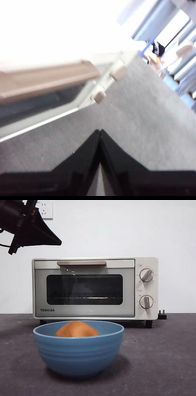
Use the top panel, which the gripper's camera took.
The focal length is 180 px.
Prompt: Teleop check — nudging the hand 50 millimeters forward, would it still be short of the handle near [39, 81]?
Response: Yes

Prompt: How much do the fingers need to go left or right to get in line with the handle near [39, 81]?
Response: Estimate: 6 centimeters left.

